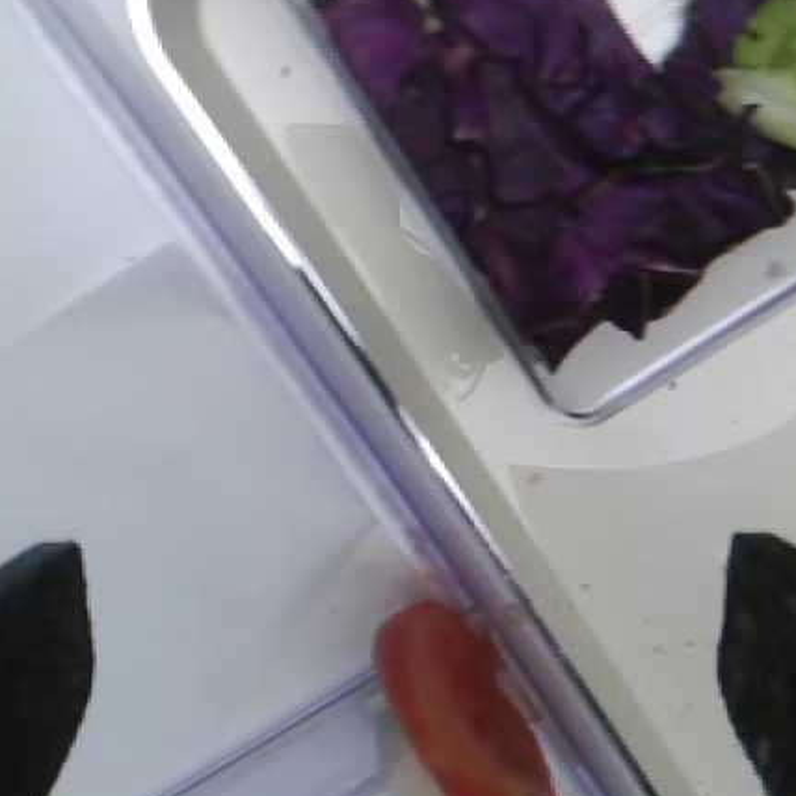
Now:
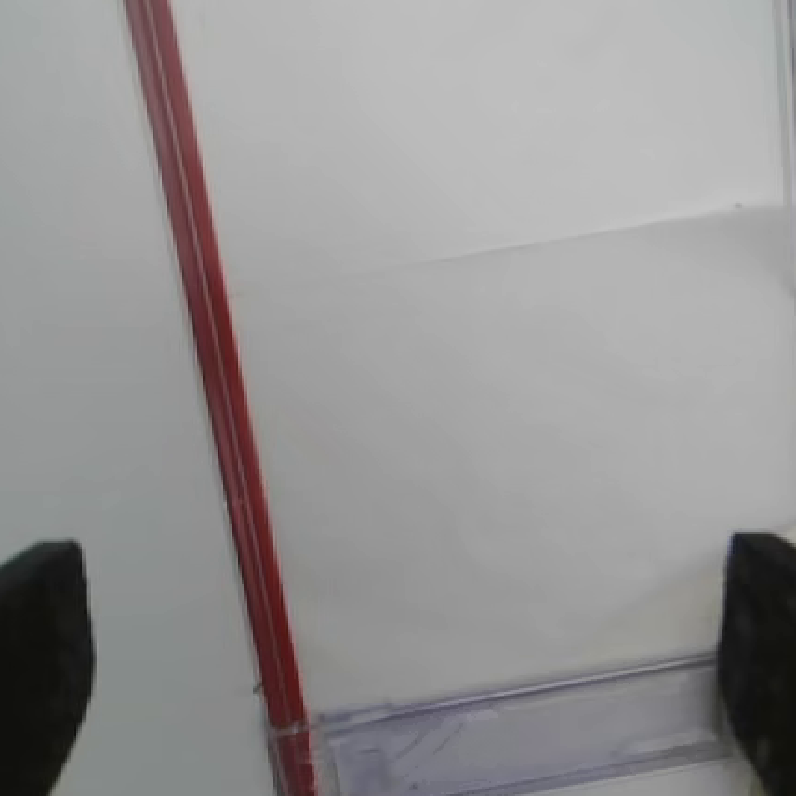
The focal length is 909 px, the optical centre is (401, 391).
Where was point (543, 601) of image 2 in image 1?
[162, 696]
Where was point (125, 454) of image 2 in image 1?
out of view
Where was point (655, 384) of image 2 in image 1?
[151, 456]
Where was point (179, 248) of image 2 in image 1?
out of view
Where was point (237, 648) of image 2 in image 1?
out of view
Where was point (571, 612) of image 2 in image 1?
[195, 695]
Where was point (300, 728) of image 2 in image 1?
out of view
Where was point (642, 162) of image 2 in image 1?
[11, 260]
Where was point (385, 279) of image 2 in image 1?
out of view
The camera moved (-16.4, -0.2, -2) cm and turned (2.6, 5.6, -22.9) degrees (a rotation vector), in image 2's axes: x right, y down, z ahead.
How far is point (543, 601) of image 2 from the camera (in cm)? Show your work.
Same point in image 1: (162, 696)
Lens distortion: small
Without the rotation = (162, 696) rotated by (-2.6, -5.6, 22.9) degrees = (-53, 612)
Shift in x = -53 − 543 = -596 px
Pixels from centre = -53 − 401 = -454 px
Depth = (focal length × move right − pixels from centre × move ahead) ÷ shift = (909 × (-16.4) − (-454) × (-2)) ÷ (-596) = (-14907.6 − 908) ÷ (-596) = -15815.6 ÷ (-596) = 26.5 cm
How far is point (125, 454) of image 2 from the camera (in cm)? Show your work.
Same point in image 1: out of view, so can't triangulate
Depth ≈ 25.0 cm
